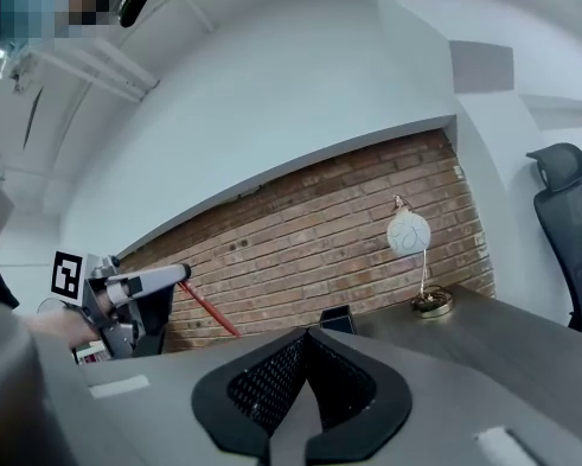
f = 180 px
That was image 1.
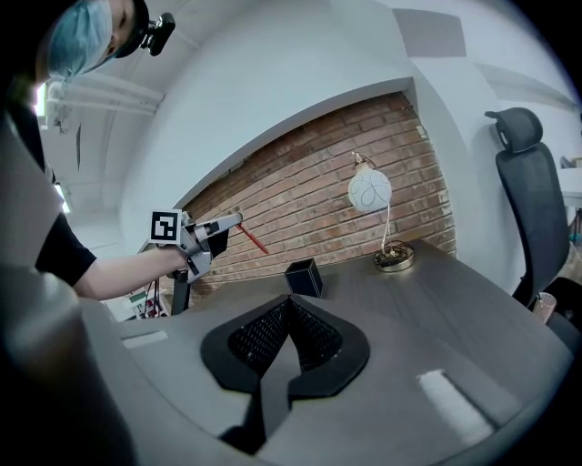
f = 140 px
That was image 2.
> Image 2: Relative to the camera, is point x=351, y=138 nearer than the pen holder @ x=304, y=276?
No.
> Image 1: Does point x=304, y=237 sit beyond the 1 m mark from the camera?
No.
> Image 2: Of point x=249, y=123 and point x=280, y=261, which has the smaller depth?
Point x=249, y=123.
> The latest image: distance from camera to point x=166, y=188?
0.853 m.
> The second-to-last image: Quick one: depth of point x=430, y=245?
0.595 m.
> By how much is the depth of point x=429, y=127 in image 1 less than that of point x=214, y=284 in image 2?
0.445 m.
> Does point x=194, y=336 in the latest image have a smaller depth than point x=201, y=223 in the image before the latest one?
Yes.
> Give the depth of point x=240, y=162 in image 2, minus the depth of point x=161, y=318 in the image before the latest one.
0.501 m.
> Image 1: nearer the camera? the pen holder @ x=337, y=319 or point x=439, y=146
The pen holder @ x=337, y=319.
